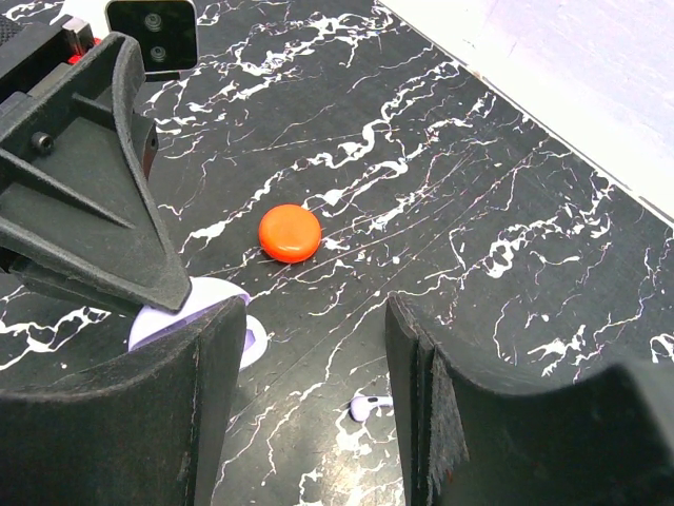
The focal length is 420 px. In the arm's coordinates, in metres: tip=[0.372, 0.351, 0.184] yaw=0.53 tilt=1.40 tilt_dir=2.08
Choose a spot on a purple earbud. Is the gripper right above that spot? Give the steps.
Purple earbud: at (361, 405)
Going straight down, the gripper lands at: (291, 395)
Gap right in the picture ≈ 0.048 m
Gap up in the picture ≈ -0.007 m
Picture right, in the arm's axes = (cos(yaw), sin(yaw)) = (cos(0.53), sin(0.53)) = (0.863, 0.506)
Picture up, in the arm's axes = (-sin(yaw), cos(yaw)) = (-0.506, 0.863)
Move = gap right × picture right + gap up × picture up = 0.048 × (0.863, 0.506) + (-0.007) × (-0.506, 0.863) = (0.045, 0.018) m
Target = tip + move = (0.372, 0.351) + (0.045, 0.018) = (0.417, 0.369) m
Distance to move = √(0.045² + 0.018²) = 0.048 m
Lined up (within 0.02 m)? 0.048 ≥ 0.02, so no
